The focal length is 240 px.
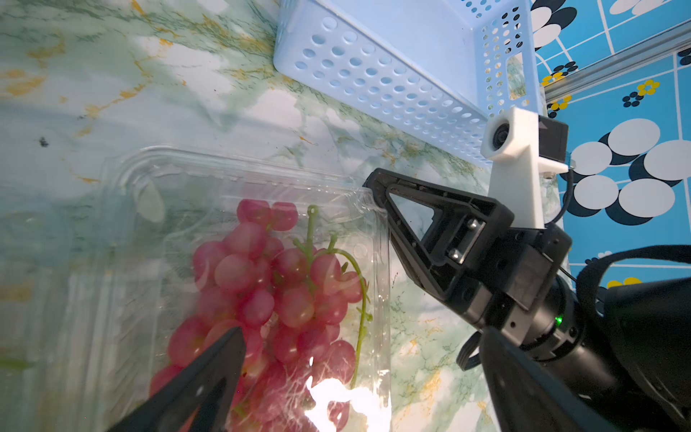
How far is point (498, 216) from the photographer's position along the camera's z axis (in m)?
0.141

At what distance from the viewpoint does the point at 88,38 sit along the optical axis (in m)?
0.134

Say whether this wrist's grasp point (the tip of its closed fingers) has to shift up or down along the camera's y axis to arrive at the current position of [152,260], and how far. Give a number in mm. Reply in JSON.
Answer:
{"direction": "up", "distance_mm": 20}

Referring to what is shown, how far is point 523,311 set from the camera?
121 mm

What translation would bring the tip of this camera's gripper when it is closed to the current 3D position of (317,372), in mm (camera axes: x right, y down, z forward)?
(-24, 44, 49)

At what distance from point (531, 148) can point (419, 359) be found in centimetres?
20.7

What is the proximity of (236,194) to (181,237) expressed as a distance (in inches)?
1.57

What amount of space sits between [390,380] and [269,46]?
0.289m

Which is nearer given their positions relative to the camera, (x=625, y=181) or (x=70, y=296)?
(x=70, y=296)

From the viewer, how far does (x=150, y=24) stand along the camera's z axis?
151 millimetres

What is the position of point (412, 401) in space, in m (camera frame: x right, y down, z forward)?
(0.053, 0.178, 0.232)

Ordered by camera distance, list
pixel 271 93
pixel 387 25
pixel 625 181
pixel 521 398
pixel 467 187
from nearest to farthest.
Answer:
pixel 521 398
pixel 271 93
pixel 387 25
pixel 467 187
pixel 625 181

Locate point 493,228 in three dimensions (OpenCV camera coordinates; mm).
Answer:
(79, 14, 140)

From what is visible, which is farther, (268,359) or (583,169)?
(583,169)

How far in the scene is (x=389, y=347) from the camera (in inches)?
8.81

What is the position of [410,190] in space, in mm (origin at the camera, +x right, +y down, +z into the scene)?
(34, -8, 153)

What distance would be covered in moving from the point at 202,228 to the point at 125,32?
4.60 inches

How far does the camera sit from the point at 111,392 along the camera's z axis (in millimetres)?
121

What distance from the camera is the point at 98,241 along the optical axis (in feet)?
0.412

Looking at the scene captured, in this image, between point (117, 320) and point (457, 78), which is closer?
point (117, 320)

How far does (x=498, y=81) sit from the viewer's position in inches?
14.55

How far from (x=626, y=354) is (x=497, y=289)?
79mm

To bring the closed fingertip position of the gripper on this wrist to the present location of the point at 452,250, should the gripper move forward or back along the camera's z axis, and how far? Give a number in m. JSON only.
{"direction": "forward", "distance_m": 0.048}

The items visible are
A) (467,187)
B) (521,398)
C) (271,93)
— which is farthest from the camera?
(467,187)

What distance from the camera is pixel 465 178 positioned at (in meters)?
0.343

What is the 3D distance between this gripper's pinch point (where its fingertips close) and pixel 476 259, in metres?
0.083

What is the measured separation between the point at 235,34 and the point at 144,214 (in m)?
0.135
